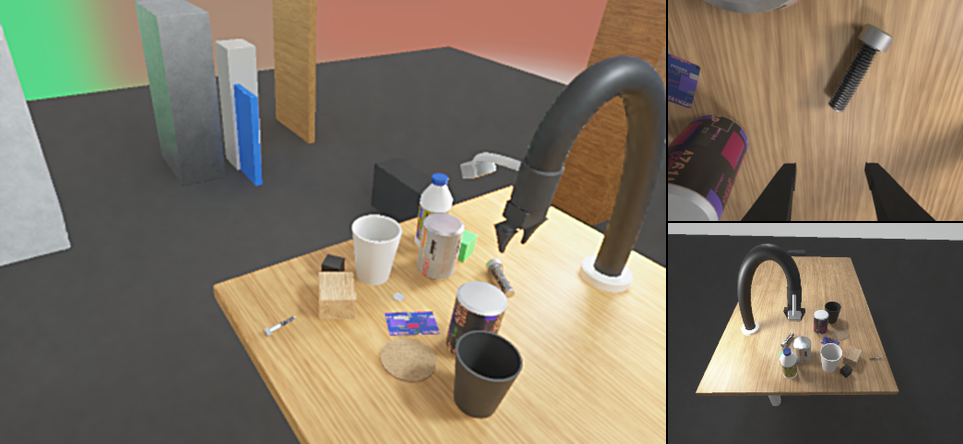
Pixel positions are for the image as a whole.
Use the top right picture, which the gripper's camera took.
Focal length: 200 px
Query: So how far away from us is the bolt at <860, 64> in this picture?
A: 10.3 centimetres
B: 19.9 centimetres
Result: B
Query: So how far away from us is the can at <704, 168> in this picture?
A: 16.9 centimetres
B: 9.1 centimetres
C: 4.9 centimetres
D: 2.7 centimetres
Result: A
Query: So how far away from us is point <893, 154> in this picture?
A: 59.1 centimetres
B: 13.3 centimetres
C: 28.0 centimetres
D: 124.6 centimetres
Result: C
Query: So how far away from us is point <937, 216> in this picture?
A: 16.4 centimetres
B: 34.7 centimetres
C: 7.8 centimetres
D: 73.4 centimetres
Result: B
